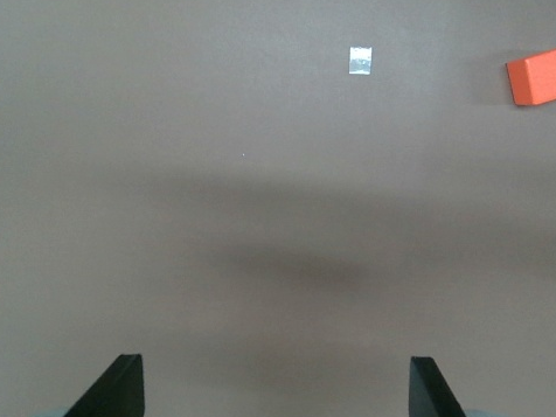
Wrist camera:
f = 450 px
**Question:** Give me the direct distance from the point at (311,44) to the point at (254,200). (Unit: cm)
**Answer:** Close to 19.5 cm.

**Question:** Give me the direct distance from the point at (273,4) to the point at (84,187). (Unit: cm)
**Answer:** Close to 31.8 cm.

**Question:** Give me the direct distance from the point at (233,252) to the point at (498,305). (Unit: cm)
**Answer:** Close to 34.2 cm.

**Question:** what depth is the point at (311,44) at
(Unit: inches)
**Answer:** It's 20.1 in away.

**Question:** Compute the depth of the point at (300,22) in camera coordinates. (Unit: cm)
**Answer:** Somewhere near 50.6 cm.

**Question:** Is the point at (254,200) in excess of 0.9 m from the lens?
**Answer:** nope

